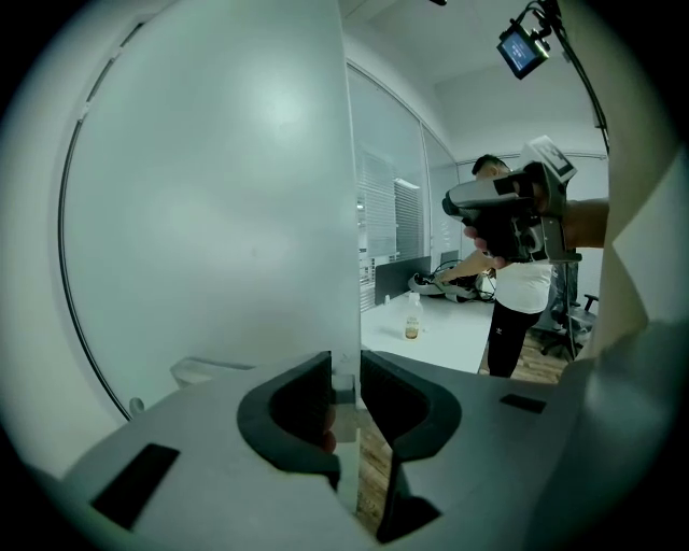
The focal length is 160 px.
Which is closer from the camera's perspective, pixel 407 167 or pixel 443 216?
pixel 407 167

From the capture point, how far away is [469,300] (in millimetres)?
882

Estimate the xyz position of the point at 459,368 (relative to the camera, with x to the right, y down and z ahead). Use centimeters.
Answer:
(35.5, 29.2, 40.3)

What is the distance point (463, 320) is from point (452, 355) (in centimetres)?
30.0

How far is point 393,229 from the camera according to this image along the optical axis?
101.1cm

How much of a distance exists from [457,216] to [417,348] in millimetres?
507

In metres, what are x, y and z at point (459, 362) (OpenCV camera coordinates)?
(0.373, 0.286, 0.430)

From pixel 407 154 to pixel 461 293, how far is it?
1.074 metres

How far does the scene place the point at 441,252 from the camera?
157.5cm

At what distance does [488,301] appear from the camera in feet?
2.760

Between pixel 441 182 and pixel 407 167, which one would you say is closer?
pixel 407 167

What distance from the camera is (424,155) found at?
47.61 inches

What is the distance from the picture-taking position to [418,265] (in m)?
1.181

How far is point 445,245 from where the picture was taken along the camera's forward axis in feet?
5.355

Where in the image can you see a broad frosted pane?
[215,216]

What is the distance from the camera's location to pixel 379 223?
3.002ft

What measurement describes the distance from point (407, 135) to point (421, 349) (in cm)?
149.3

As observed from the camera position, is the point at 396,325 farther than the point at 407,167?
No
